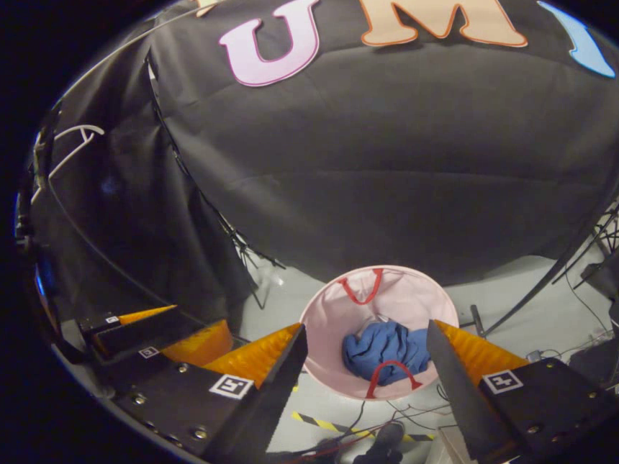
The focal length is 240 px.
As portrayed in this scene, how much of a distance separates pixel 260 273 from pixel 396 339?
2.935 ft

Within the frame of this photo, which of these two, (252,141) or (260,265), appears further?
(260,265)

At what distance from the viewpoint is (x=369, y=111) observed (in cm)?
42.2

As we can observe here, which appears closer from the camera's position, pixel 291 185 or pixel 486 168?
pixel 486 168

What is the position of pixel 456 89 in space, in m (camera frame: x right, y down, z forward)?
(0.269, -0.336, 0.306)

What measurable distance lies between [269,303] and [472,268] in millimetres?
952

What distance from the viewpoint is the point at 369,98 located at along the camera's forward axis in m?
0.40

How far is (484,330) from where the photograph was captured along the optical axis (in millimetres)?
656

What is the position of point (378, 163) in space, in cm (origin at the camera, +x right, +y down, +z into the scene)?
(15.6, -18.4, 50.0)

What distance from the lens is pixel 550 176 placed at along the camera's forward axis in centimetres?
30.4

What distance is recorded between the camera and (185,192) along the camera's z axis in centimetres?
72.9

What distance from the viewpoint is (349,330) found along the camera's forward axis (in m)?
0.64

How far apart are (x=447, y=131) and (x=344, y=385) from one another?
657 millimetres

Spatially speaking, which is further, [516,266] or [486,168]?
[516,266]

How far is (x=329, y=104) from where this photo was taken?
43.8 centimetres

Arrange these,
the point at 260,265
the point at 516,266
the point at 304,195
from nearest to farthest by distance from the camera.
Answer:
1. the point at 304,195
2. the point at 516,266
3. the point at 260,265

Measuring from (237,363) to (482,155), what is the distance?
22.31 inches

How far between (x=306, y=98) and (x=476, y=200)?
1.646ft

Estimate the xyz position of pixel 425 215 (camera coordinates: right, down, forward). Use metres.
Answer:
(0.308, -0.052, 0.558)

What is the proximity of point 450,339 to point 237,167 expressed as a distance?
694mm

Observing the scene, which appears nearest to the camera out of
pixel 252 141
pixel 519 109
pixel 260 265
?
pixel 519 109

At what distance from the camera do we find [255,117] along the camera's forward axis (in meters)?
0.52

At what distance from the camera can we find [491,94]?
0.27 m
